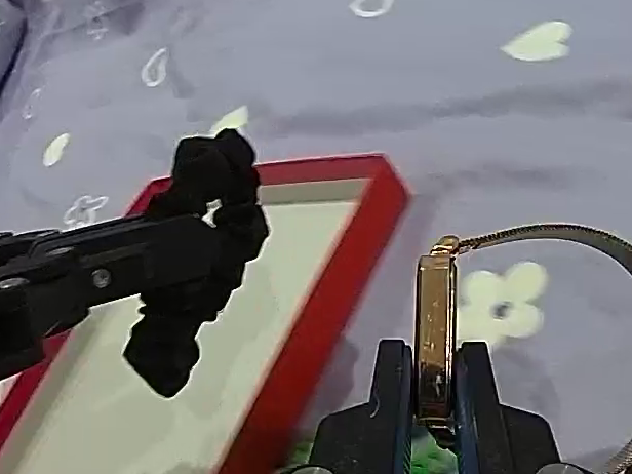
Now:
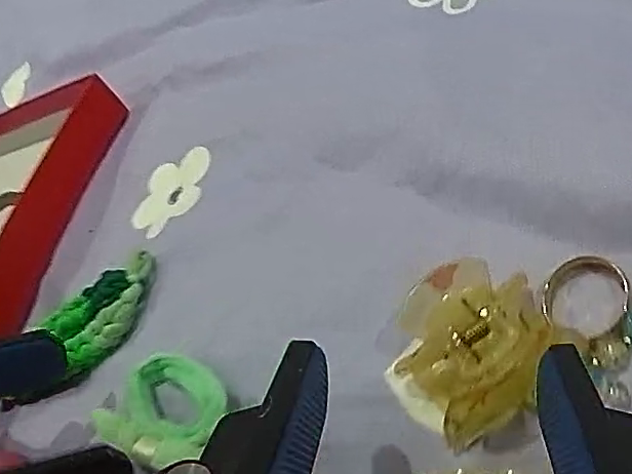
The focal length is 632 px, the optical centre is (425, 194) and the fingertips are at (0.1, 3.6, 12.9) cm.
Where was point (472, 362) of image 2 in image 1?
out of view
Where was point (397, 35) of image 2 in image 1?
out of view
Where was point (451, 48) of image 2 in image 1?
out of view
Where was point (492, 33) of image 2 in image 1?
out of view
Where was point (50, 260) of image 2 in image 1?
[335, 349]
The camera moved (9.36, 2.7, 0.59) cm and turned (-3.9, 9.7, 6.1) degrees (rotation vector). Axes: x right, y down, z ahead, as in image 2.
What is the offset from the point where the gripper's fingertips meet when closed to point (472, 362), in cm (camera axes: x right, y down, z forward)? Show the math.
Same point in image 1: out of view, so can't triangulate
Estimated depth ≈ 13.9 cm
Right of the camera = (x − centre x) × depth ÷ focal length = (472 − 425) × 13.9 ÷ 632 = 1.0 cm
Down from the camera = (y − centre y) × depth ÷ focal length = (362 − 194) × 13.9 ÷ 632 = 3.7 cm
Offset = (right, down, depth) − fingertips = (1.0, 3.7, 13.9) − (0.1, 3.6, 12.9) = (0.9, 0.1, 1.0) cm
Between the fingers? maybe
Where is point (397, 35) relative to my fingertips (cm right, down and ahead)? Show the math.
Same point in image 1: out of view, so can't triangulate
Estimated depth ≈ 23.7 cm
Right of the camera = (x − centre x) × depth ÷ focal length = (397 − 425) × 23.7 ÷ 632 = -1.1 cm
Down from the camera = (y − centre y) × depth ÷ focal length = (35 − 194) × 23.7 ÷ 632 = -6.0 cm
Offset = (right, down, depth) − fingertips = (-1.1, -6.0, 23.7) − (0.1, 3.6, 12.9) = (-1.2, -9.6, 10.8) cm
Between the fingers? no
